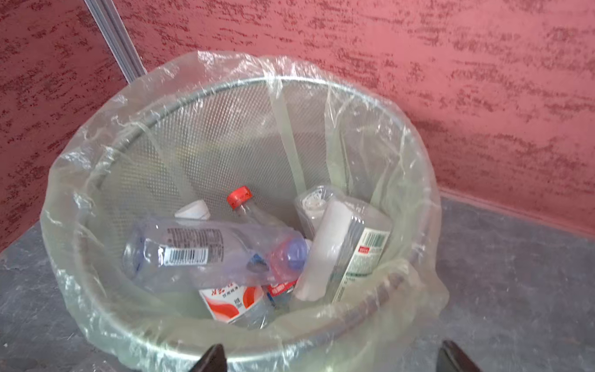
> The spot at column 0, row 16 is how far from the camera?
Approximately 55.0 cm
> Find the distance between the spot at column 229, row 256 and the spot at column 346, row 186.
Approximately 16.8 cm
> Tell me the distance from the viewpoint to the spot at column 346, row 186.
Approximately 36.0 cm
> Is the spot at column 410, row 46 more in the foreground than the spot at column 229, row 256?
No
> Depth reading at the spot at column 415, row 270?
Approximately 16.9 cm
> Assess if the spot at column 175, row 353 is at a larger distance from the camera than the spot at column 316, row 16.
No
> For the log: distance between the spot at column 415, row 270 and the spot at column 410, row 46?
Approximately 36.0 cm
> Compute the norm of the vector from the spot at column 316, row 16 to the spot at column 0, row 16.
Approximately 52.3 cm
